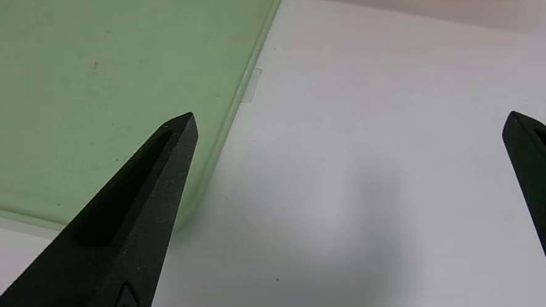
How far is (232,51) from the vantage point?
0.959 ft

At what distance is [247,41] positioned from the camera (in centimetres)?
29.7

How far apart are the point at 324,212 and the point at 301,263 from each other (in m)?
0.031

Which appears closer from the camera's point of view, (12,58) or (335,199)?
(335,199)

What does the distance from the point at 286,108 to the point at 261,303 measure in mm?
123

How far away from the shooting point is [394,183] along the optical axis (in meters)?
0.231

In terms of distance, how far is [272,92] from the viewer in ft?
0.892

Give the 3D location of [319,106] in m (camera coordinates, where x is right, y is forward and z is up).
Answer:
(0.031, 0.264, 0.031)

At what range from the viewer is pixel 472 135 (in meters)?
0.248

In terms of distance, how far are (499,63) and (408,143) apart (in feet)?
0.357

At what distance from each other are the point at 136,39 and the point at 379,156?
7.61 inches

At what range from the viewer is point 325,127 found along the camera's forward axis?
0.255 m

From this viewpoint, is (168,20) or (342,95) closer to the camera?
(342,95)

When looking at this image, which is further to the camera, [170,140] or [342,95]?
[342,95]

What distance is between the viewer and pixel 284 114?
262mm

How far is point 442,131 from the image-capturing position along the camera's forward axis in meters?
0.250

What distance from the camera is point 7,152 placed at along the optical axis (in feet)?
0.827

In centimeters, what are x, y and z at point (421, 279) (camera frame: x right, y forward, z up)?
(7.6, 20.1, -6.5)

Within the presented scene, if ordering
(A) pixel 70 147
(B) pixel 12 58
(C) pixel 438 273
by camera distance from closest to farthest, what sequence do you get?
1. (C) pixel 438 273
2. (A) pixel 70 147
3. (B) pixel 12 58

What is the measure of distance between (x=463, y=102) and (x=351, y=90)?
7.7cm

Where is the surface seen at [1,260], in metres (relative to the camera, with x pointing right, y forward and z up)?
(-0.136, 0.218, -0.054)

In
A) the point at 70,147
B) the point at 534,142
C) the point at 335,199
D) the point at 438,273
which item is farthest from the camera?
the point at 70,147

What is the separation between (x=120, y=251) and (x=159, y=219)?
0.021m
